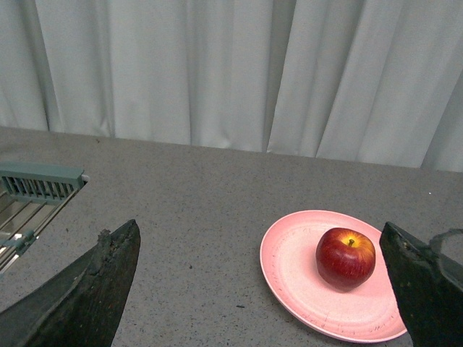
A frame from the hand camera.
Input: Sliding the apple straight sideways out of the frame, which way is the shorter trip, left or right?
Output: Right
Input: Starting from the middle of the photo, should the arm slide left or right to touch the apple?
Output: Right
